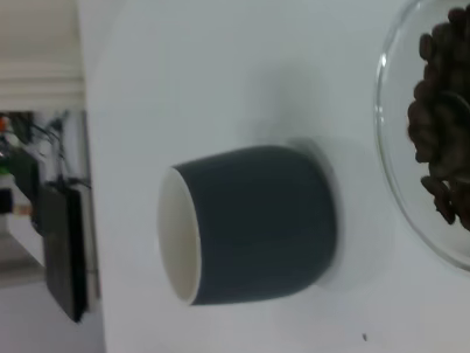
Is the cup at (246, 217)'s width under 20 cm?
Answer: Yep
